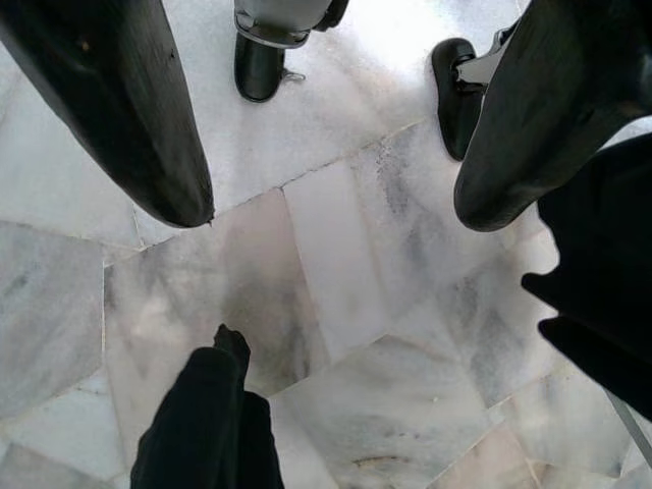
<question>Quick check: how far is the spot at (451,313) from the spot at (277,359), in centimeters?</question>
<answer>31 cm</answer>
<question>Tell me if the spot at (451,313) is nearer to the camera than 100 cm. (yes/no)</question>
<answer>Yes</answer>
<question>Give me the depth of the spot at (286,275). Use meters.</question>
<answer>0.65 m</answer>
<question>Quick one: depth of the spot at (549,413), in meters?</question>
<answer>0.79 m</answer>
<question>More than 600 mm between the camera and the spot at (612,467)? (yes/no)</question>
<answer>Yes</answer>
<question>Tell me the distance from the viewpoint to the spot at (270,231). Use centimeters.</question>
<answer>64 cm</answer>
